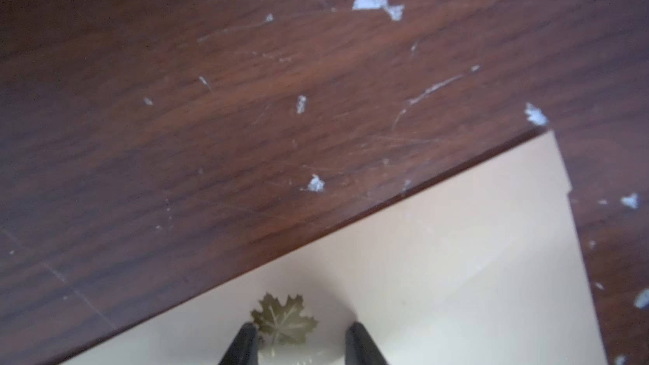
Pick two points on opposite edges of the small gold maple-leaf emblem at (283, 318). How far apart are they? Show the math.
True span ≈ 2.1 cm
Edges: (253, 318), (314, 318)
Span in the image = 314 − 253 = 61 px
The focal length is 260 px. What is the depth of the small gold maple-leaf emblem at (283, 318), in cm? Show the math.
Depth = focal length × true span ÷ span in the image = 260 × 2.1 ÷ 61 = 9.0 cm
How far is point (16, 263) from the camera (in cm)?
9.0
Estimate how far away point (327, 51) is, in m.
0.080
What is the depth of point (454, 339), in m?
0.096
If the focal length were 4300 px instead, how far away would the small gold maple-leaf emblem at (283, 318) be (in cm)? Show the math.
Depth = focal length × true span ÷ span in the image = 4300 × 2.1 ÷ 61 = 148.0 cm
